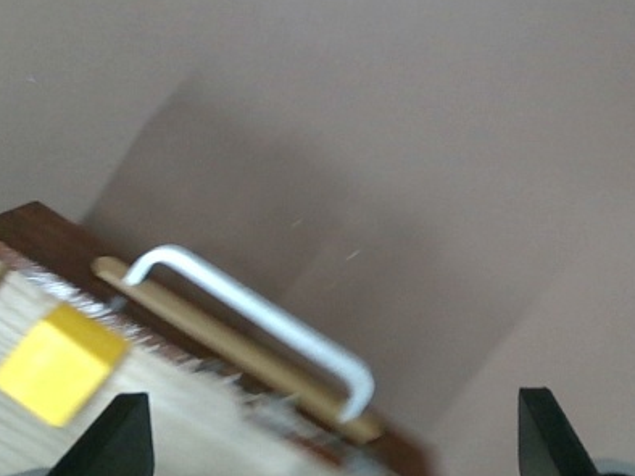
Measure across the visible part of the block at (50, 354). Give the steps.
Physical size ≈ 5.2 cm
Edges: (26, 334), (94, 393)
Size in the image = √((94 - 26)² + (393 - 334)²) = 90 px
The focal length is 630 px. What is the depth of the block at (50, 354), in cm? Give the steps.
Distance from the camera = focal length · physical size / size in the image = 630 · 5.2 / 90 = 36.4 cm
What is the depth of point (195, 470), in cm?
42.8
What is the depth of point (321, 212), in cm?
51.3
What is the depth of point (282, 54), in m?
0.487
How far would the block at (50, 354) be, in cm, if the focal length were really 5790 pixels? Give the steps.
Distance from the camera = focal length · physical size / size in the image = 5790 · 5.2 / 90 = 334.5 cm
